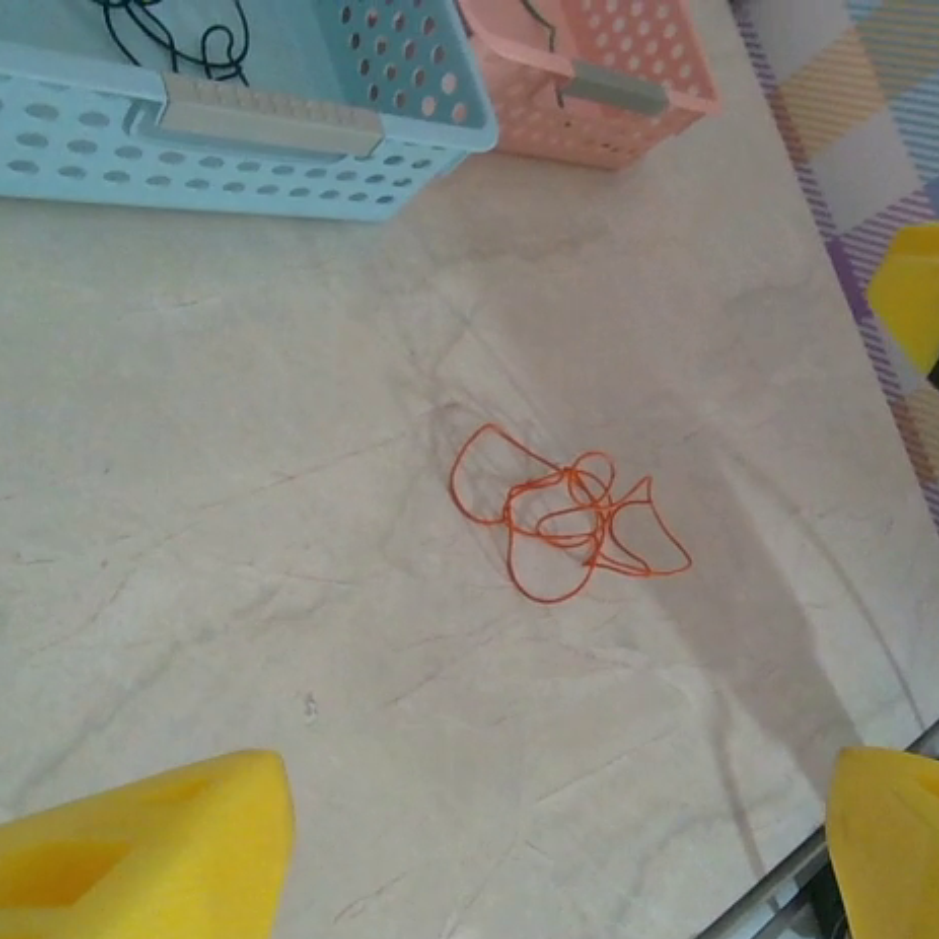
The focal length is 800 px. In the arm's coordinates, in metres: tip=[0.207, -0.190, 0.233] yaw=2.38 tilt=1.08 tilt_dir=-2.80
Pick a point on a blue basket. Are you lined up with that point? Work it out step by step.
Blue basket: at (276, 153)
Where the gripper would land, going straight down: (100, 846)
Offset right in the picture ≈ -0.007 m, ignoring height (the point only appears right of the landing spot because of the viewpoint)
Offset up in the picture ≈ 0.236 m
Picture right, in the arm's axes = (cos(yaw), sin(yaw)) = (cos(2.38), sin(2.38)) = (-0.724, 0.690)
Picture up, in the arm's axes = (-sin(yaw), cos(yaw)) = (-0.690, -0.724)
Move = offset right * picture right + offset up * picture up = -0.007 * (-0.724, 0.690) + 0.236 * (-0.690, -0.724) = (-0.158, -0.176) m
New position = tip + move = (0.207, -0.190) + (-0.158, -0.176) = (0.049, -0.366) m
Distance to move = sqrt((-0.158)^2 + (-0.176)^2) = 0.237 m
Lined up (within 0.02 m)? 0.237 >= 0.02, so no
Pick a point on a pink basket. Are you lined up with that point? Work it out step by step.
Pink basket: at (593, 80)
Where the gripper would land, going straight down: (100, 846)
Offset right in the picture ≈ 0.127 m
Offset up in the picture ≈ 0.358 m
Picture right, in the arm's axes = (cos(yaw), sin(yaw)) = (cos(2.38), sin(2.38)) = (-0.724, 0.690)
Picture up, in the arm's axes = (-sin(yaw), cos(yaw)) = (-0.690, -0.724)
Move = offset right * picture right + offset up * picture up = 0.127 * (-0.724, 0.690) + 0.358 * (-0.690, -0.724) = (-0.339, -0.172) m
New position = tip + move = (0.207, -0.190) + (-0.339, -0.172) = (-0.132, -0.362) m
Distance to move = sqrt((-0.339)^2 + (-0.172)^2) = 0.380 m
Lined up (within 0.02 m)? 0.380 >= 0.02, so no
